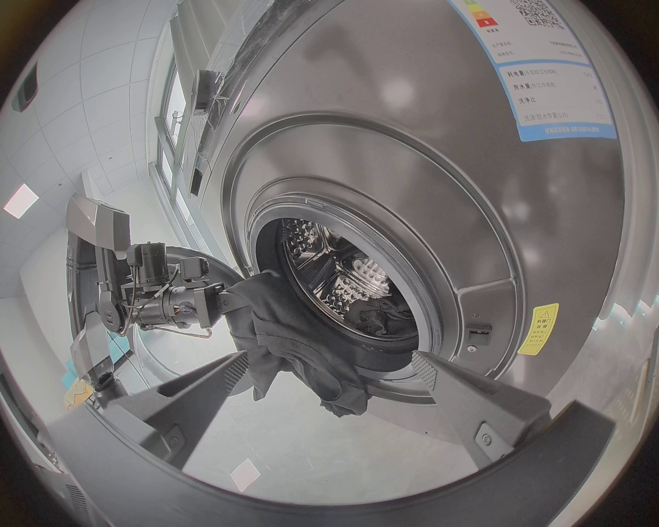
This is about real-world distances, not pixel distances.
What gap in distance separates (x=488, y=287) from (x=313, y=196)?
0.151 metres

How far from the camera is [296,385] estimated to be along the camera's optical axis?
641 millimetres

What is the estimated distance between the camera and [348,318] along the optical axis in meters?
0.419

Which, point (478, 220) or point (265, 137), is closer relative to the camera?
point (478, 220)

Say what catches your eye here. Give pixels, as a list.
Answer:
- yellow sticker (538, 329)

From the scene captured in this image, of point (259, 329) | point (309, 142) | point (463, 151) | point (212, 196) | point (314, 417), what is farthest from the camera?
point (314, 417)

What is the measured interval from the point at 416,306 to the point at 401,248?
2.06 inches

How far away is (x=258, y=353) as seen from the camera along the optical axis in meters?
0.233

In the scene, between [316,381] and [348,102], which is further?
[316,381]

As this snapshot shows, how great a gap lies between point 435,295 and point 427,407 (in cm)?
24.3

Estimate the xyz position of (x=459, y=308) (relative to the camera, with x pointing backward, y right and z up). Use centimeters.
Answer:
(-11.8, 10.0, -3.5)

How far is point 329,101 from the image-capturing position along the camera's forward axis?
87mm

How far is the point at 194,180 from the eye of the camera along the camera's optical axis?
10.75 inches

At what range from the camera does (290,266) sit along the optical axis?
38.9 centimetres

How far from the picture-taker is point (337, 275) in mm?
617

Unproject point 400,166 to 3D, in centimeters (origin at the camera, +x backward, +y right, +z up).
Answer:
(-9.1, 4.0, 5.6)

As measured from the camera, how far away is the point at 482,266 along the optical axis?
0.090m

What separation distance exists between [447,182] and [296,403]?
0.775 m
